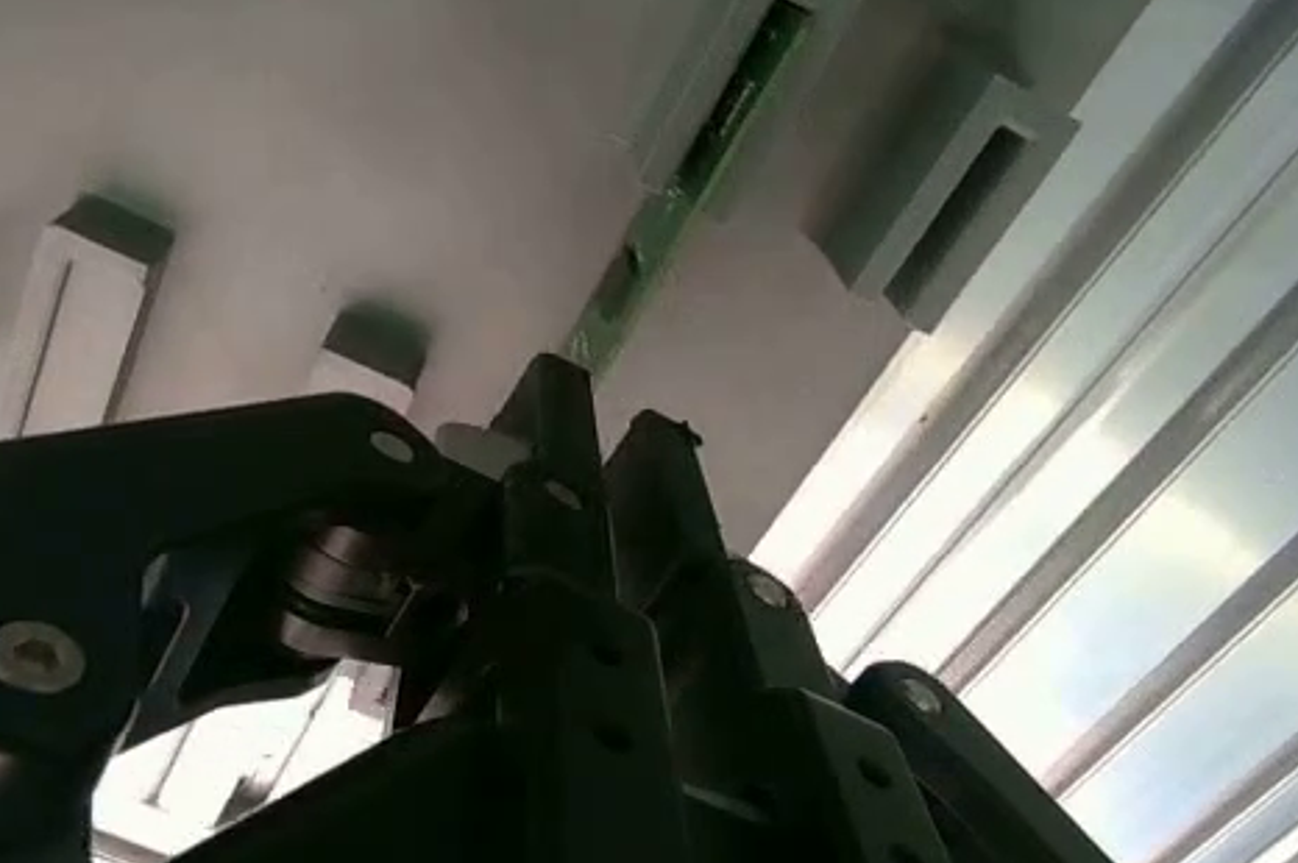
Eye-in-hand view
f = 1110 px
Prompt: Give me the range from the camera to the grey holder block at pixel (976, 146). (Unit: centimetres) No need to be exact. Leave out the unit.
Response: 15

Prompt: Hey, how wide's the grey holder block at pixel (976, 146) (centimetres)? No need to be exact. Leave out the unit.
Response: 2

